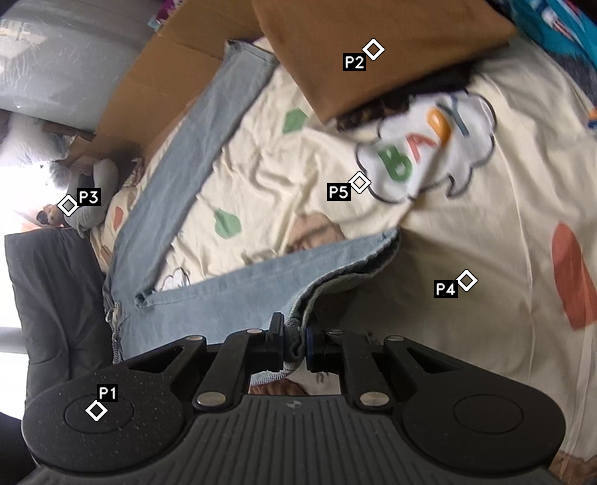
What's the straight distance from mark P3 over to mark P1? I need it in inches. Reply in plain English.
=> The distance of mark P3 from mark P1 is about 44.4 inches.
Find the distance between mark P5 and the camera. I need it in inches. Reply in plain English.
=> The range from the camera to mark P5 is 11.8 inches.
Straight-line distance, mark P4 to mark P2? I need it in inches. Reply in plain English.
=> The 3D distance between mark P4 and mark P2 comes to 10.4 inches.
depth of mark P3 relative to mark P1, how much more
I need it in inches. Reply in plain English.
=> The depth of mark P3 exceeds that of mark P1 by 28.8 inches.
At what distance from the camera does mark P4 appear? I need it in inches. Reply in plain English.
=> In this image, the depth of mark P4 is roughly 9.1 inches.
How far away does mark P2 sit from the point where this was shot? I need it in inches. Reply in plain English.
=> In this image, the depth of mark P2 is roughly 9.3 inches.
